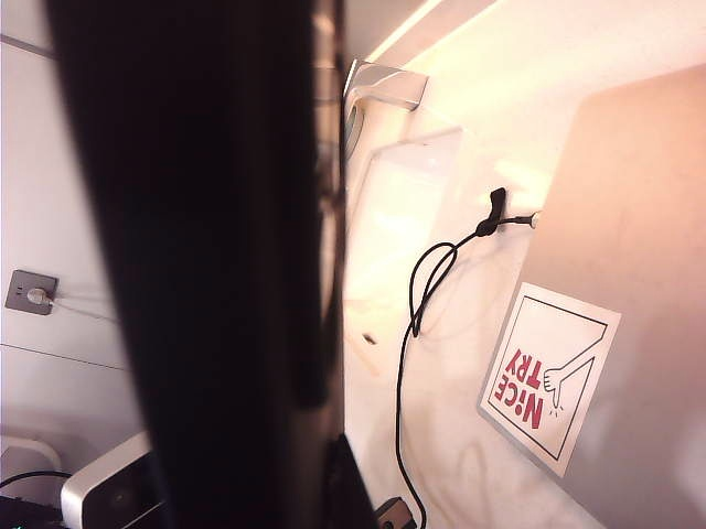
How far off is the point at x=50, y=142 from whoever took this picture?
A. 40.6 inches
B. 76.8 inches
A
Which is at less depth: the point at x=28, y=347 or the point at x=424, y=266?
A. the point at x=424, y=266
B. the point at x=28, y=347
A
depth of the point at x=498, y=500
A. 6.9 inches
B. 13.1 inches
B
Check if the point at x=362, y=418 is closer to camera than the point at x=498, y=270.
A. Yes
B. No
B
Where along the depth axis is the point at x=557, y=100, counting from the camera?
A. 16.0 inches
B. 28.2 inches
A
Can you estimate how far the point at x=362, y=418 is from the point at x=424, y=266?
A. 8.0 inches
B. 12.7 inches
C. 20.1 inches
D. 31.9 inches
A
